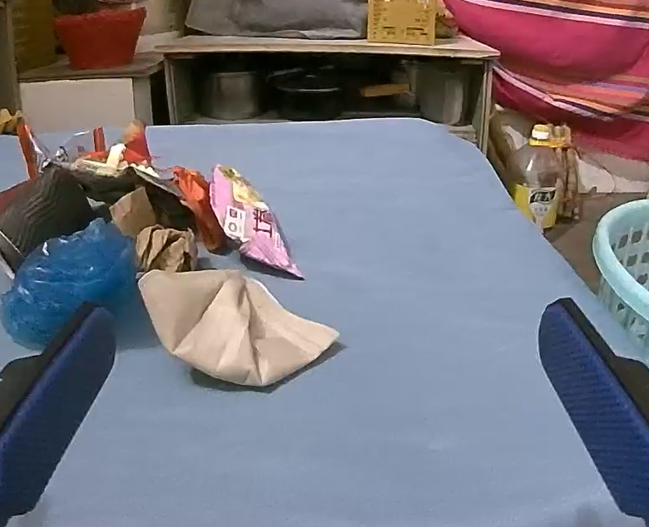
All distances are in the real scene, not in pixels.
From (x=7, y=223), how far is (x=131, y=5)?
107.6cm

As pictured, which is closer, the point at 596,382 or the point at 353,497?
the point at 596,382

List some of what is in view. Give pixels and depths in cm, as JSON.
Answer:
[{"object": "beige paper", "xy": [240, 324], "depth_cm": 26.7}]

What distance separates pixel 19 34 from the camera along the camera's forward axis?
981 mm

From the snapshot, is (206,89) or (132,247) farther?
(206,89)

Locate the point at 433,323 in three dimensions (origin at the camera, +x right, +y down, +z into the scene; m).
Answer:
(0.066, 0.038, 0.313)

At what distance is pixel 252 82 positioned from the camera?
118.3cm

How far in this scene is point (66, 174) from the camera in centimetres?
32.4

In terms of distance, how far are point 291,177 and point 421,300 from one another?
0.755 ft

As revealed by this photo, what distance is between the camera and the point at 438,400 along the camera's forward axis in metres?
0.259

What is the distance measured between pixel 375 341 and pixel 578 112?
145.6 centimetres

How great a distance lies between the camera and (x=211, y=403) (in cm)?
25.6

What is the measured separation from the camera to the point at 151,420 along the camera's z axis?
0.243m

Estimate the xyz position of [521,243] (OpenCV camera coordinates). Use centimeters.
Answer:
(15.8, -1.2, 39.5)

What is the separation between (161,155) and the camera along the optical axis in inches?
21.97

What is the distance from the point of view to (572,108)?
1422mm

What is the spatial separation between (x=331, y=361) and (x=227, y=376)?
0.060 meters

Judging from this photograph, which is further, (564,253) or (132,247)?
(564,253)
